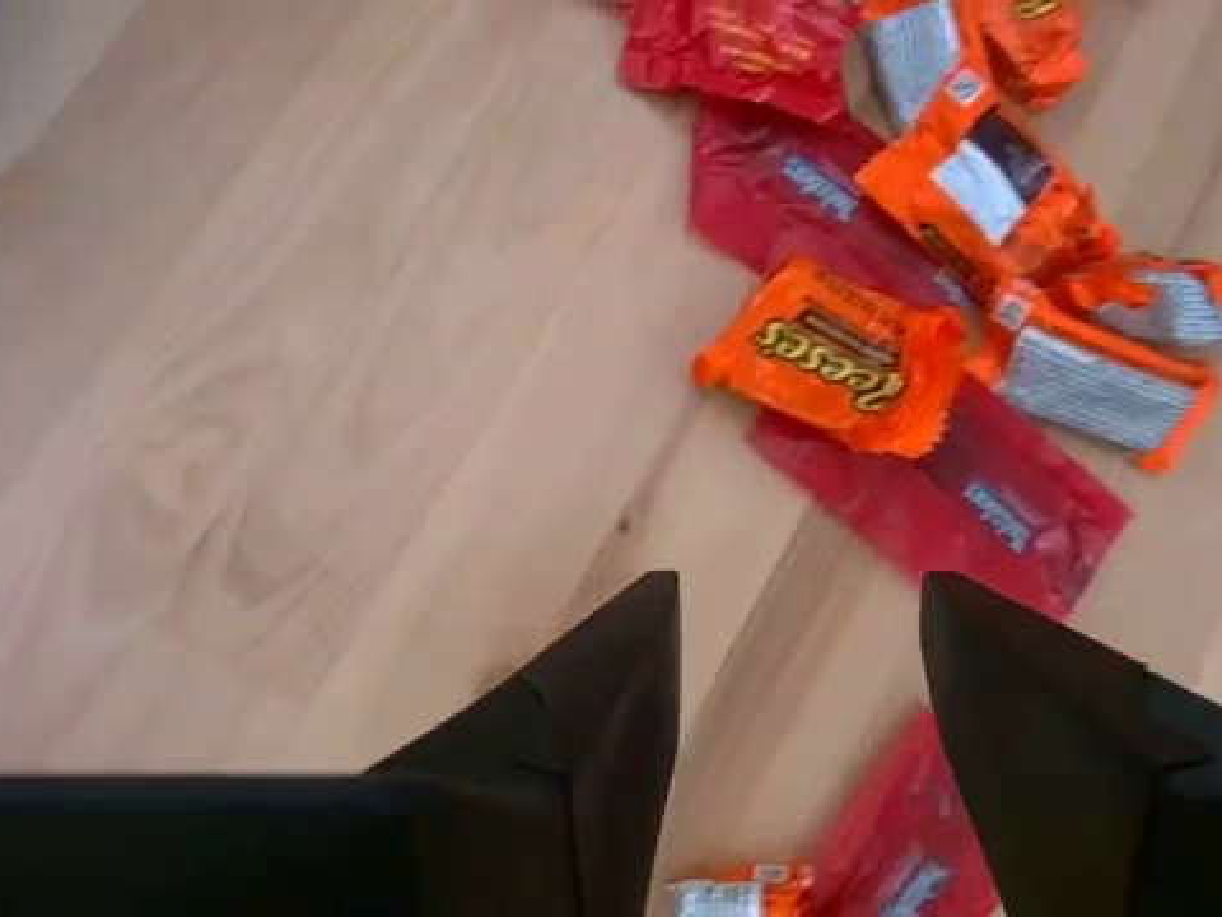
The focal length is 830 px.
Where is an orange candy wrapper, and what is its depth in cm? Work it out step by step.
Position in the image: (831, 352)
Opposite edges: (735, 321), (949, 395)
Apparent span = sqrt((949 - 735)^2 + (395 - 321)^2) = 226 px
Actual span: about 6.3 cm
Depth = focal length * actual span / apparent span = 830 * 6.3 / 226 = 23.1 cm
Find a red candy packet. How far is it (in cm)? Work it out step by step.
Position in the image: (989, 510)
Opposite edges: (883, 554), (1004, 403)
Apparent span = sqrt((1004 - 883)^2 + (554 - 403)^2) = 193 px
Actual span: about 6.1 cm
Depth = focal length * actual span / apparent span = 830 * 6.1 / 193 = 26.2 cm
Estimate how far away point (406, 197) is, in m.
0.24
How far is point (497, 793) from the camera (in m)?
0.05
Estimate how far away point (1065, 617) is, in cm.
26.0
